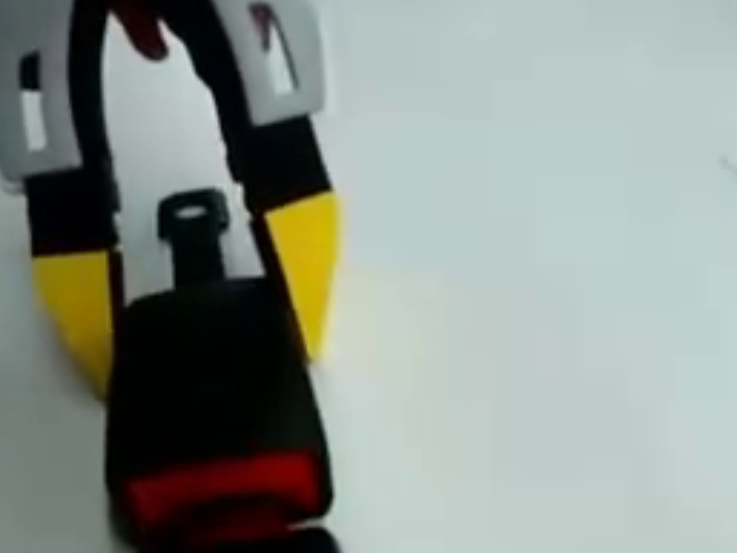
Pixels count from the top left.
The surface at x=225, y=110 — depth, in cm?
Roughly 15.6 cm.
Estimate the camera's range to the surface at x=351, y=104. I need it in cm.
I'd say 32.1 cm.
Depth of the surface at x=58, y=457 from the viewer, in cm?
Looks like 15.0 cm.
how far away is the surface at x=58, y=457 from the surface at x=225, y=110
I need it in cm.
About 10.9 cm apart.
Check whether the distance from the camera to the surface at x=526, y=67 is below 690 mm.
Yes.
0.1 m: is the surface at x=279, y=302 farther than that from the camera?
Yes.
